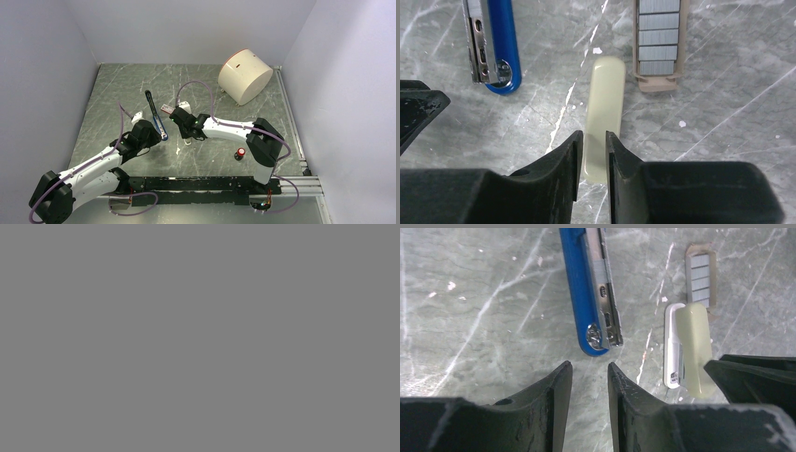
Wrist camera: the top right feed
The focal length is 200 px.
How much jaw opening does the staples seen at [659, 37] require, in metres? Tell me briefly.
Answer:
The width of the staples seen at [659, 37] is 0.013 m.
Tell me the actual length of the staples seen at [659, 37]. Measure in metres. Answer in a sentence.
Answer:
Lengthwise, the staples seen at [659, 37] comes in at around 0.035 m.
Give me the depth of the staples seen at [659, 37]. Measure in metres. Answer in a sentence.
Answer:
Measured from the camera, the staples seen at [659, 37] are 0.180 m away.
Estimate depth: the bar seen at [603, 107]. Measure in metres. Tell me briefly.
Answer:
The depth at the bar seen at [603, 107] is 0.160 m.
